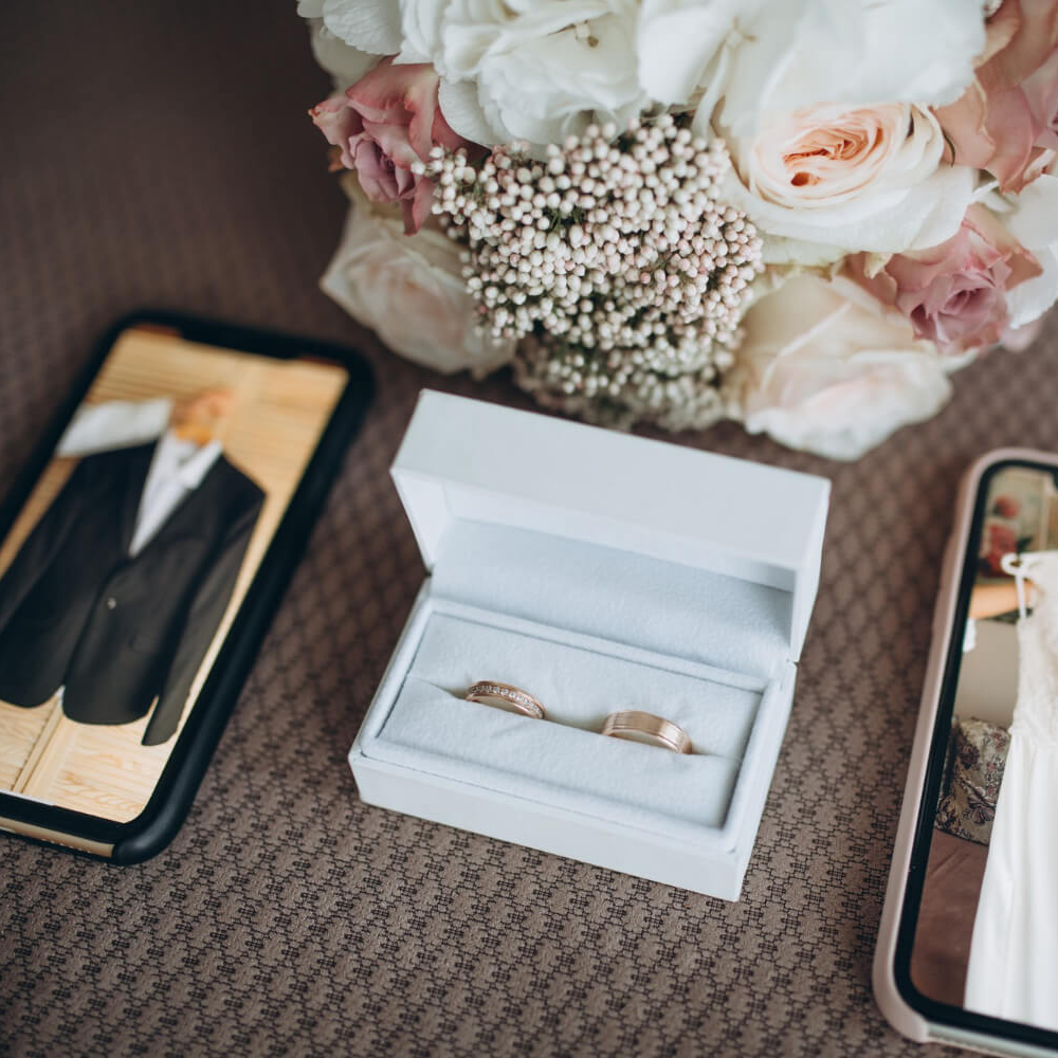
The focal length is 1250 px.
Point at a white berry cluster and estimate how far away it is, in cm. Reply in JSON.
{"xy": [607, 267], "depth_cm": 29.3}
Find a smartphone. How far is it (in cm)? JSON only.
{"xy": [121, 587], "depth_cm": 35.3}
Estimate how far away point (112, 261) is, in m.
0.43
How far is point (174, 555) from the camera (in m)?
0.36
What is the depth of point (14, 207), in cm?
44.0
